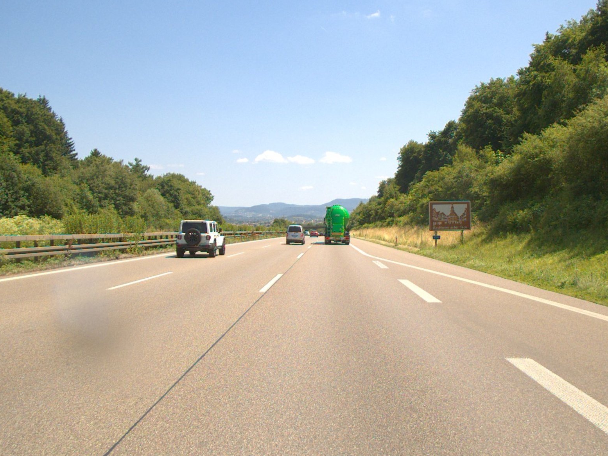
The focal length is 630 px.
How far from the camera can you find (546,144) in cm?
3859

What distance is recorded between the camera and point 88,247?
89.4 ft

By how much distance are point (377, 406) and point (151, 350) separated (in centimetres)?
359

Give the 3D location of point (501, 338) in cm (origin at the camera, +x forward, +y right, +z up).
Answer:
(892, 281, -150)

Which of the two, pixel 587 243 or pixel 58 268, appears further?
pixel 587 243

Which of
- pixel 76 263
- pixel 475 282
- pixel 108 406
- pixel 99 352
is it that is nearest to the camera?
pixel 108 406

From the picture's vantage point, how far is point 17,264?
836 inches

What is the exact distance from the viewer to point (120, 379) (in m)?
6.48

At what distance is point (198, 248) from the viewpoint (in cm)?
2994

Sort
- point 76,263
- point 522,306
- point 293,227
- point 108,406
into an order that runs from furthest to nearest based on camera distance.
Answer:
1. point 293,227
2. point 76,263
3. point 522,306
4. point 108,406

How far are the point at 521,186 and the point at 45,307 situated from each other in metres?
39.1

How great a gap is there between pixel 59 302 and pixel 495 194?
44.5 m

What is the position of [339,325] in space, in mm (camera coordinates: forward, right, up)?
(10136, 569, -1492)

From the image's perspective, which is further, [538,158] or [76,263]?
[538,158]

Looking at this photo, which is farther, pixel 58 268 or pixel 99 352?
pixel 58 268

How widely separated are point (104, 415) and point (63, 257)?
23.1 metres

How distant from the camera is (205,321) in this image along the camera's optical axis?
10545 millimetres

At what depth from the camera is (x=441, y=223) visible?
4504cm

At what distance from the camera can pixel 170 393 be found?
594cm

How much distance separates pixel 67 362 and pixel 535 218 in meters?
32.4

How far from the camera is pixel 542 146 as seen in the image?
39.1 meters

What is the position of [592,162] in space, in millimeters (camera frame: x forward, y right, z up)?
(33962, 15724, 3376)

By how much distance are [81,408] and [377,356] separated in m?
3.51
